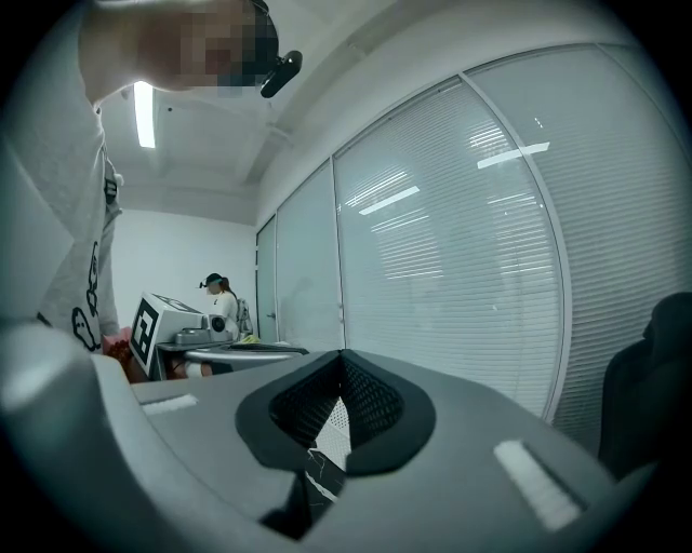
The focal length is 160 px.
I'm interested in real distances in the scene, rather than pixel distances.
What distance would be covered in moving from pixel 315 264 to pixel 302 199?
842 mm

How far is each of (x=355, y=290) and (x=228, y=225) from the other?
3.034m

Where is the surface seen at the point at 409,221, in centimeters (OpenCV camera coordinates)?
(36.7, -28.9, 87.5)

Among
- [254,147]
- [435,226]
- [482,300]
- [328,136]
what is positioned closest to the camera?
[482,300]

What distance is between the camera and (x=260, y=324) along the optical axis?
2.827 meters

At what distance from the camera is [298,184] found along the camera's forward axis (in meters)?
1.822

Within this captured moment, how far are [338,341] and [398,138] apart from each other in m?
1.589

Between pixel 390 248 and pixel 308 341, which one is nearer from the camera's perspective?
pixel 390 248

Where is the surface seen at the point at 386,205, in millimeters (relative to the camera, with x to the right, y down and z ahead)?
(268, -433, 995)

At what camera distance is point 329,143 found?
56.98 inches

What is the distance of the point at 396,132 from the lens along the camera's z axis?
2.972 ft

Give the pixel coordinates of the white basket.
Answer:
[336, 427]

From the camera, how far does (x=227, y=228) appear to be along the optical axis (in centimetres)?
273.8

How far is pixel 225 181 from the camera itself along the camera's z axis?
270.0 centimetres

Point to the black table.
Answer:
[319,475]

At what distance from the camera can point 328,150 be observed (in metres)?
1.459

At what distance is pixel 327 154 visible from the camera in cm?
146.3

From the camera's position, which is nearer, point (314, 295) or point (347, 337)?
point (347, 337)

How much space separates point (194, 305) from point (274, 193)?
239.8 centimetres
